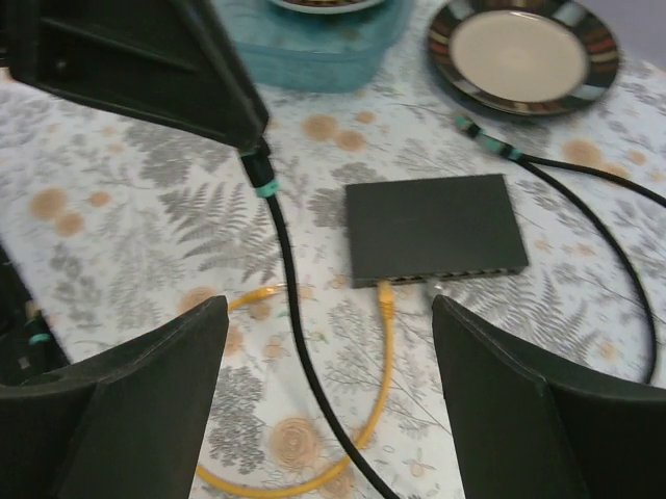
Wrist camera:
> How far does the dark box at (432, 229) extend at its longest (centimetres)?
15.7cm.
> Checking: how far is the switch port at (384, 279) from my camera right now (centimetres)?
36.1cm.
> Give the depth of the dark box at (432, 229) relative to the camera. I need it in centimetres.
37.6cm.
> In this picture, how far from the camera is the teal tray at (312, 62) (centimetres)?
42.2cm.
